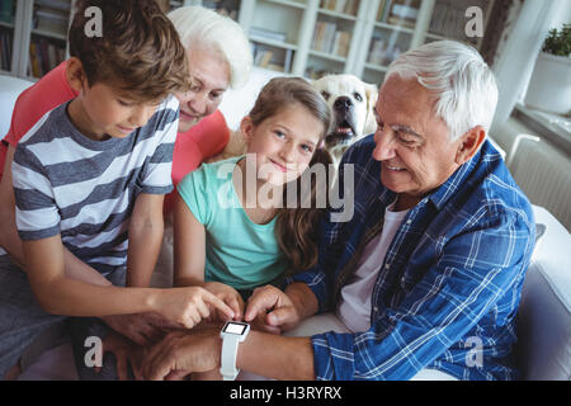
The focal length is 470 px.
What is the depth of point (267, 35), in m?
3.791
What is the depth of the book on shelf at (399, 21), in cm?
358.2
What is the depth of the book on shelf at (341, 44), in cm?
372.3
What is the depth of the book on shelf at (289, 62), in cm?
385.0
